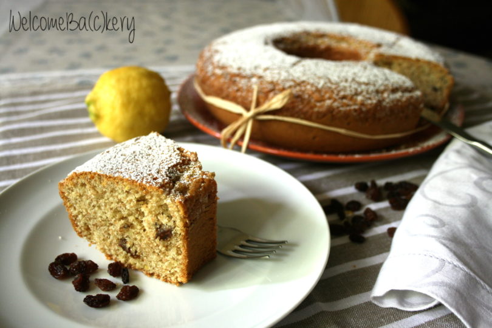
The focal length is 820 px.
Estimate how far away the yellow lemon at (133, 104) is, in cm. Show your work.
Edges: (85, 103), (171, 103)
True size ≈ 7.1 cm
Size in the image = 171 - 85 = 86 px
Depth = focal length * true size / size in the image = 820 * 7.1 / 86 = 67.7 cm
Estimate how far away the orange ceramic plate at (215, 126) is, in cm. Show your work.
Edges: (176, 93), (462, 124)
True size ≈ 24.5 cm
Size in the image = sqrt((462 - 176)^2 + (124 - 93)^2) = 288 px
Depth = focal length * true size / size in the image = 820 * 24.5 / 288 = 69.8 cm
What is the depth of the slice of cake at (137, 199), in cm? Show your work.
Edges: (59, 194), (217, 195)
True size ≈ 10.8 cm
Size in the image = sqrt((217 - 59)^2 + (195 - 194)^2) = 158 px
Depth = focal length * true size / size in the image = 820 * 10.8 / 158 = 56.1 cm
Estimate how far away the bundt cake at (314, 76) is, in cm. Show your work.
Edges: (194, 81), (451, 92)
True size ≈ 21.5 cm
Size in the image = sqrt((451 - 194)^2 + (92 - 81)^2) = 257 px
Depth = focal length * true size / size in the image = 820 * 21.5 / 257 = 68.6 cm
